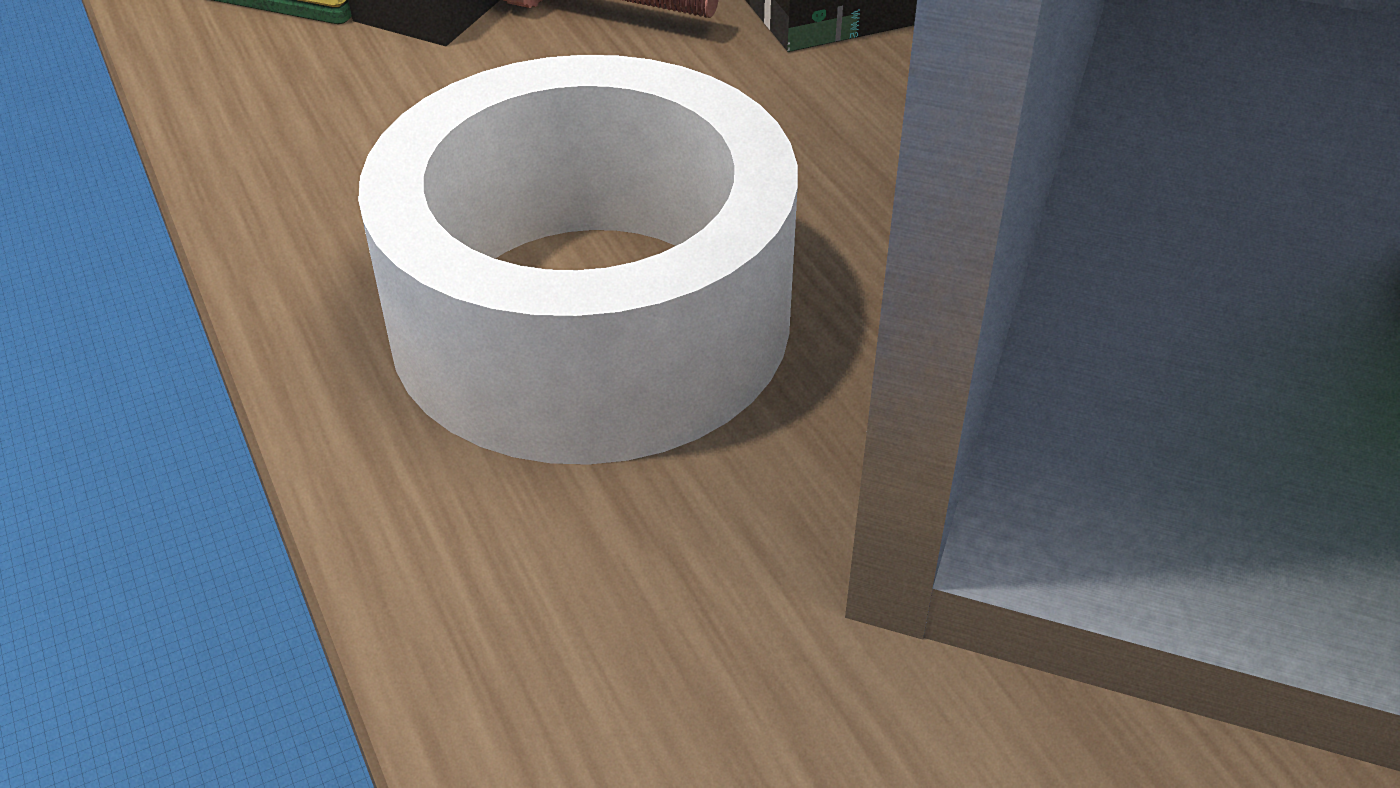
**Question:** Is the spot at (x=749, y=15) nearer to the point the photo was taken from than the spot at (x=193, y=575)? Return a boolean.
**Answer:** True

**Question:** what is distance of the spot at (x=1255, y=357) to the camera
**Answer:** 33.9 cm.

**Question:** What's the depth of the spot at (x=1182, y=292) in this frame?
**Answer:** 35.6 cm.

**Question:** What's the depth of the spot at (x=426, y=275) in this frame?
**Answer:** 31.4 cm.

**Question:** Estimate the camera's range to the spot at (x=669, y=377).
**Answer:** 32.4 cm.

**Question:** the depth at the spot at (x=1378, y=363)?
**Answer:** 33.7 cm.

**Question:** Give an estimate of the distance between the spot at (x=669, y=377) and the spot at (x=1255, y=357).
**Answer:** 14.3 cm.

